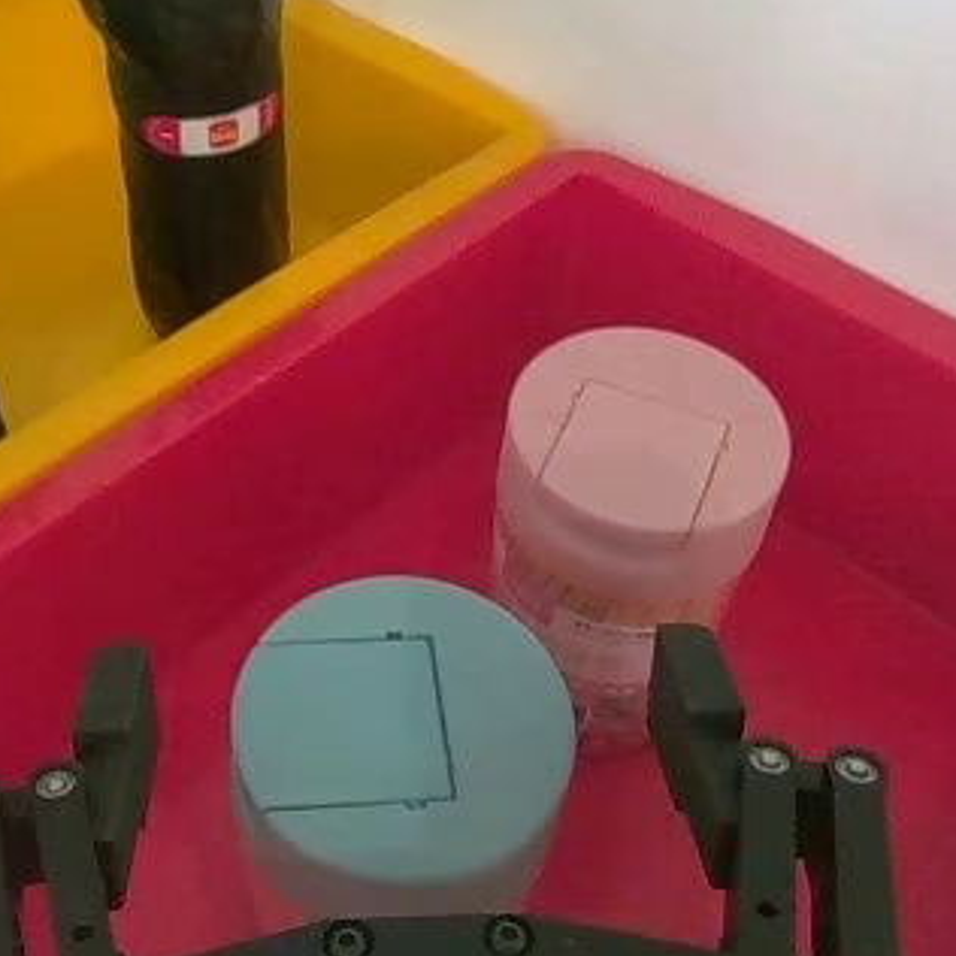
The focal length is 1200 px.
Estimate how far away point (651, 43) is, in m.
0.28
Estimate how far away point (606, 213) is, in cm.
28.4
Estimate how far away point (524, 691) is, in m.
0.17
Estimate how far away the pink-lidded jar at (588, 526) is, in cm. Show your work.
Actual size ≈ 4.4 cm
Edge pixels: (499, 495), (736, 578)
Apparent size = √((736 − 499)² + (578 − 495)²) = 251 px
Distance from the camera = focal length × actual size / apparent size = 1200 × 4.4 / 251 = 21.0 cm
